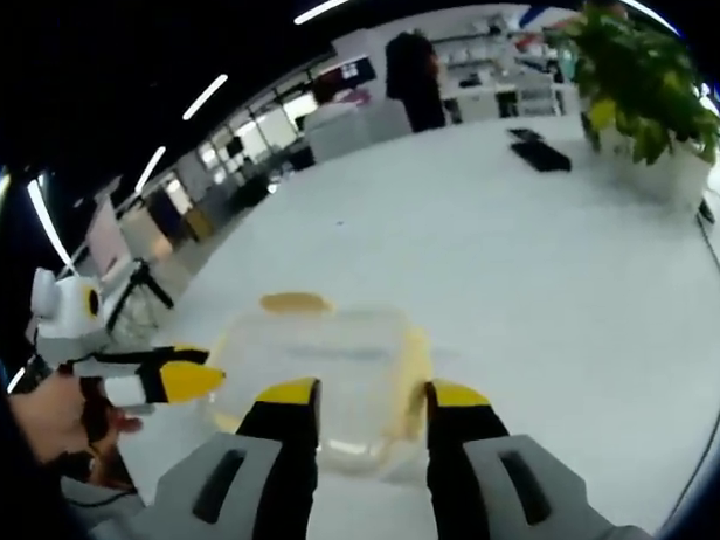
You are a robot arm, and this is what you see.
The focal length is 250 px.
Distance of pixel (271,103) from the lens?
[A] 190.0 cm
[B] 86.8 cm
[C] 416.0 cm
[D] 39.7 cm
[C] 416.0 cm
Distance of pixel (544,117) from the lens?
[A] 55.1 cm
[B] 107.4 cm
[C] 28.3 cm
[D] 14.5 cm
[A] 55.1 cm
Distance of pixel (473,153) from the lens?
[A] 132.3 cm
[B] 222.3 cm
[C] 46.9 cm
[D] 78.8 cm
[C] 46.9 cm
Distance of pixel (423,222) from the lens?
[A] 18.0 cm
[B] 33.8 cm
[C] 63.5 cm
[B] 33.8 cm
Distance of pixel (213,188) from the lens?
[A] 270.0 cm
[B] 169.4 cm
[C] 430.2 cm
[C] 430.2 cm
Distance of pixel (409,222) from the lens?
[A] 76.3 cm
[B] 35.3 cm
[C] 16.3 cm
[B] 35.3 cm
